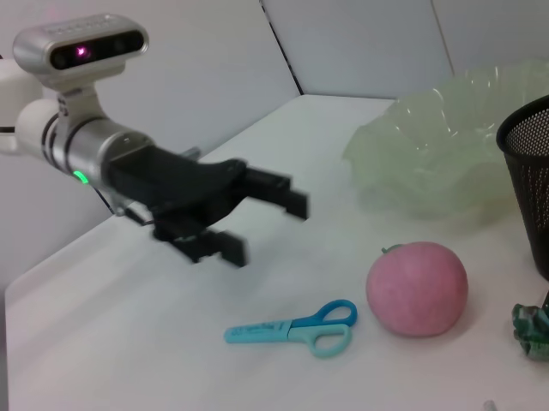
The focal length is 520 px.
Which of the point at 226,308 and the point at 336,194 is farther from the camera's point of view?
the point at 336,194

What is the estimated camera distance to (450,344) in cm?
34.1

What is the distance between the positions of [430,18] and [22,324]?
0.613 metres

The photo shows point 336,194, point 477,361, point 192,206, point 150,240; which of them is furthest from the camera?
point 150,240

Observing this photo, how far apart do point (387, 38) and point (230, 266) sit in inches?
14.43

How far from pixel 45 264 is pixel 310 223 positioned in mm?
471

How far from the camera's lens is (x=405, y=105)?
573 millimetres

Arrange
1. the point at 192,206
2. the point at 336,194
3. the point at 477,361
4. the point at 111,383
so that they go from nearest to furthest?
the point at 477,361
the point at 192,206
the point at 111,383
the point at 336,194

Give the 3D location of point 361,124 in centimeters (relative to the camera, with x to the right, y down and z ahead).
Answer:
(11.3, -11.4, 72.2)

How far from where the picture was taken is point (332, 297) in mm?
433

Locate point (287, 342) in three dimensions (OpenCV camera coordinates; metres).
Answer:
(0.006, 0.108, 0.412)

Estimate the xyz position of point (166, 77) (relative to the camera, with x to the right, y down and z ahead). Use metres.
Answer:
(-0.186, -0.212, 0.856)

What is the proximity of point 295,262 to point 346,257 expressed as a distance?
0.180 feet

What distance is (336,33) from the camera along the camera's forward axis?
30.42 inches

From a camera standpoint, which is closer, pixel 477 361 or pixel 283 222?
pixel 477 361

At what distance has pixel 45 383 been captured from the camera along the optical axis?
0.518 meters

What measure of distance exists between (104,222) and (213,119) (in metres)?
0.254

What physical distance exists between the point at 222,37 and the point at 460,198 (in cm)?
59.2

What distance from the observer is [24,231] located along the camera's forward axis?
0.811 m

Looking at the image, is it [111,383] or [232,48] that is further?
[232,48]

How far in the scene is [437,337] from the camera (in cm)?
35.1

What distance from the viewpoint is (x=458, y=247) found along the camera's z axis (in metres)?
0.418

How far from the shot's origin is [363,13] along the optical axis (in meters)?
0.690
